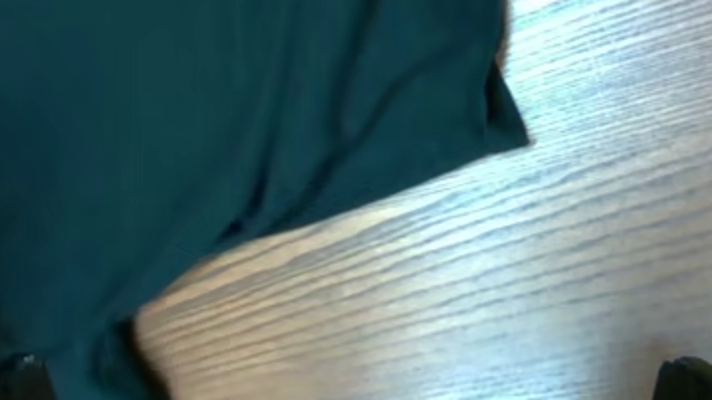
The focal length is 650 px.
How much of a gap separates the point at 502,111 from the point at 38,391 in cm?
30.6

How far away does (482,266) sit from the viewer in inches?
14.84

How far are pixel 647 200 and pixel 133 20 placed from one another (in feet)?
1.125

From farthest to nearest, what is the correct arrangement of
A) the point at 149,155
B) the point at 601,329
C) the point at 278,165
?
the point at 149,155 → the point at 278,165 → the point at 601,329

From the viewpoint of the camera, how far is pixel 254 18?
40.3 cm

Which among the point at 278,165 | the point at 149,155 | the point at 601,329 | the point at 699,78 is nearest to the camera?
the point at 699,78

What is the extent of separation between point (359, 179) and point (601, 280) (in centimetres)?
14.8

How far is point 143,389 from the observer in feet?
1.486

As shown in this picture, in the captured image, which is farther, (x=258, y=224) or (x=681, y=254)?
(x=258, y=224)

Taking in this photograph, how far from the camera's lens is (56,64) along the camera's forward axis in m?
0.456

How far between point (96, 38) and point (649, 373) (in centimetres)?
40.9

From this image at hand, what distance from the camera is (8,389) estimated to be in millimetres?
85

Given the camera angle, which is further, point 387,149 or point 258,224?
point 258,224

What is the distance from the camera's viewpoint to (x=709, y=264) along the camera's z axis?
0.339 m

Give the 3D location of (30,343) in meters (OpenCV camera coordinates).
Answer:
(-0.244, 0.107, 0.487)

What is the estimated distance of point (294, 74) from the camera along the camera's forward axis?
399 millimetres

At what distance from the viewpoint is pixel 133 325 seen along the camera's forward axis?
461mm

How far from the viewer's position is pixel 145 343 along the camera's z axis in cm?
45.9

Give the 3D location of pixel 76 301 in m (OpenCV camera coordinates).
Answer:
(-0.202, 0.073, 0.468)

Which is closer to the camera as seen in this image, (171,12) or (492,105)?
(492,105)

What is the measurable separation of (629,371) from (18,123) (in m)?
0.443

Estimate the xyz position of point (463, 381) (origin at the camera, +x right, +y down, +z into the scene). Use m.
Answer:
(0.063, 0.107, 0.389)

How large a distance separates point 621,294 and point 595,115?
9.8 cm
